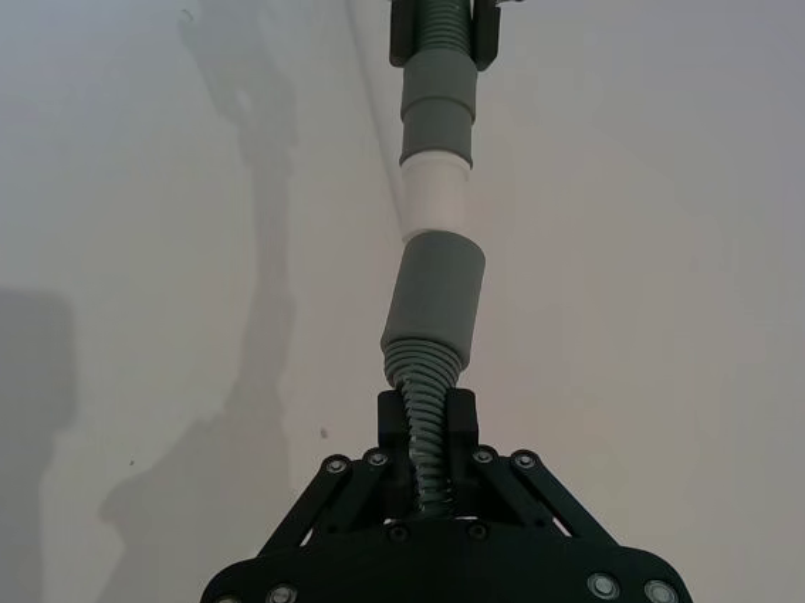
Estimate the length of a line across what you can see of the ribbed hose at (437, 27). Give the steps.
Actual size ≈ 2.0 cm
Endpoints: (416, 27), (470, 27)
Apparent size = 470 - 416 = 54 px
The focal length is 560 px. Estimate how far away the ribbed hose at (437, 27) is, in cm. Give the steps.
Distance = focal length × actual size / apparent size = 560 × 2.0 / 54 = 20.7 cm
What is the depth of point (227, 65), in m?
0.297
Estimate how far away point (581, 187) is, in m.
0.439
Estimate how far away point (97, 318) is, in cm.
19.7
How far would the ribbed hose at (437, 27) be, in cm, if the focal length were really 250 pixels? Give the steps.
Distance = focal length × actual size / apparent size = 250 × 2.0 / 54 = 9.3 cm
